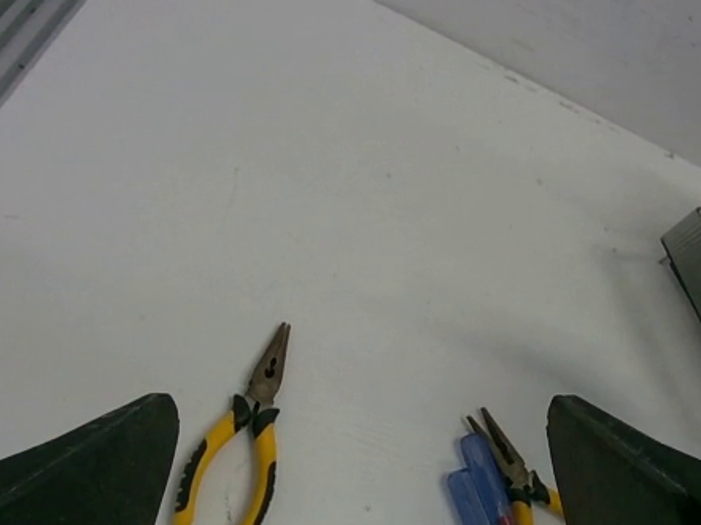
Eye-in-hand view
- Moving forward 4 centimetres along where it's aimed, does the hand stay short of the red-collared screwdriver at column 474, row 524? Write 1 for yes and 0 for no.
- 1
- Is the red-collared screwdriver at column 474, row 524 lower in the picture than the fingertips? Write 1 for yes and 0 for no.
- 1.
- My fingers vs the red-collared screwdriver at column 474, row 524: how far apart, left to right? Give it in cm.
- My estimate is 7.0 centimetres to the right.
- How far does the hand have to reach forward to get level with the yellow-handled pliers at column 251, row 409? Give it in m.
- 0.151 metres from the fingertips.
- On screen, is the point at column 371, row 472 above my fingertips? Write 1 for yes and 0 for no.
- 0.
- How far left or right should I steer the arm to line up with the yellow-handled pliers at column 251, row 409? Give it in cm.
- Best guess: 8.6 centimetres to the left.
